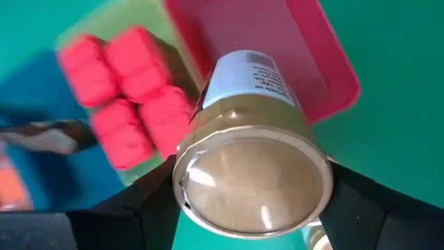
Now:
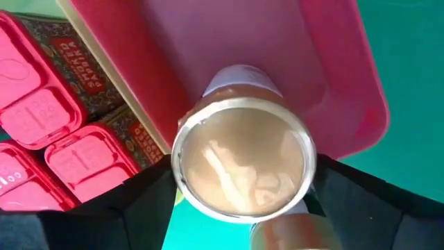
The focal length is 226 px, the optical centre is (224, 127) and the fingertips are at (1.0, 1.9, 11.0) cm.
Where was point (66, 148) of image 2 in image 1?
[153, 101]
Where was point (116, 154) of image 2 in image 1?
[182, 106]
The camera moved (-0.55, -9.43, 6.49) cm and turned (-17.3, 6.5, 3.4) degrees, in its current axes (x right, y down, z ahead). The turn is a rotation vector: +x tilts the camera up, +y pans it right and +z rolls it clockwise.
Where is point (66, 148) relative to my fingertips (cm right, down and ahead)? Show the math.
Match in image 1: (153, 101)
Lens distortion: small
Without the rotation = (153, 101) rotated by (17.3, -6.5, -3.4) degrees = (112, 30)
Shift in y = 30 − 148 = -118 px
Pixels from centre = 30 − 127 = -97 px
Depth = (focal length × move down − pixels from centre × move ahead) ÷ shift = (226 × (-9.43) − (-97) × 6.49) ÷ (-118) = (-2131.18 − (-629.53)) ÷ (-118) = -1501.65 ÷ (-118) = 12.7 cm
Right of the camera = (x − centre x) × depth ÷ focal length = (66 − 224) × 12.7 ÷ 226 = -8.9 cm
Down from the camera = (y − centre y) × depth ÷ focal length = (148 − 127) × 12.7 ÷ 226 = 1.2 cm
From the fingertips = (right, down, depth) − fingertips = (-8.9, 1.2, 12.7) − (1.0, 1.9, 11.0) = (-9.9, -0.7, 1.7) cm
If I closed now, would that point be between the fingertips? no
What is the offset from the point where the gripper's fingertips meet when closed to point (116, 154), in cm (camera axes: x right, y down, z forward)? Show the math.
Match in image 1: (182, 106)
Lens distortion: small
Without the rotation = (182, 106) rotated by (17.3, -6.5, -3.4) degrees = (147, 35)
Shift in y = 35 − 154 = -119 px
Pixels from centre = 35 − 127 = -92 px
Depth = (focal length × move down − pixels from centre × move ahead) ÷ shift = (226 × (-9.43) − (-92) × 6.49) ÷ (-119) = (-2131.18 − (-597.08)) ÷ (-119) = -1534.1 ÷ (-119) = 12.9 cm
Right of the camera = (x − centre x) × depth ÷ focal length = (116 − 224) × 12.9 ÷ 226 = -6.2 cm
Down from the camera = (y − centre y) × depth ÷ focal length = (154 − 127) × 12.9 ÷ 226 = 1.5 cm
From the fingertips = (right, down, depth) − fingertips = (-6.2, 1.5, 12.9) − (1.0, 1.9, 11.0) = (-7.2, -0.4, 1.9) cm
If I closed now, would that point be between the fingertips? no
